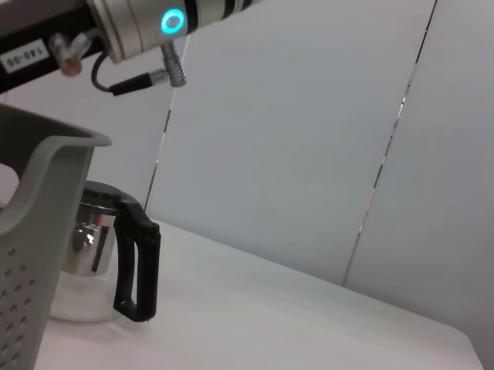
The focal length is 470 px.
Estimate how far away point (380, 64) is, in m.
0.791
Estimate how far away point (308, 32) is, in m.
0.806
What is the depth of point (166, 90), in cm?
83.7
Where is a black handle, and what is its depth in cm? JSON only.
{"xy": [134, 227], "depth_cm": 43.1}
